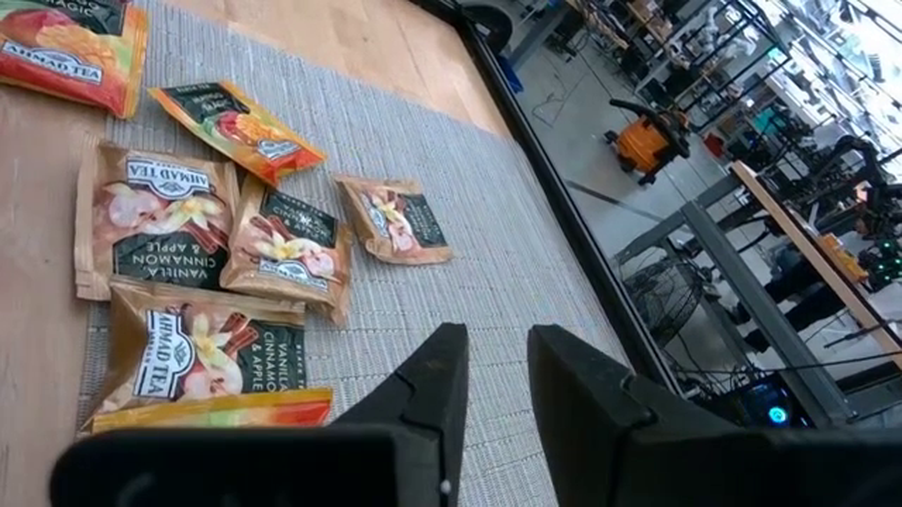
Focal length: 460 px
Tell me how wide the tan tea packet at pixel (289,262) is.
61 mm
Checking: how far is the tan tea packet at pixel (289,262) from my camera right now?
220 mm
